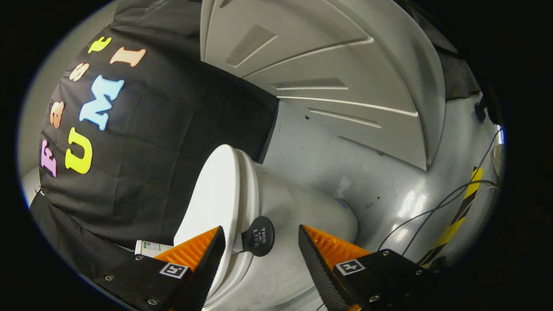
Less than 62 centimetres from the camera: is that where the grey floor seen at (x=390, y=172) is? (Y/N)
Y
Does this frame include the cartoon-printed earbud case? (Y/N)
N
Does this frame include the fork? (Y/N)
N
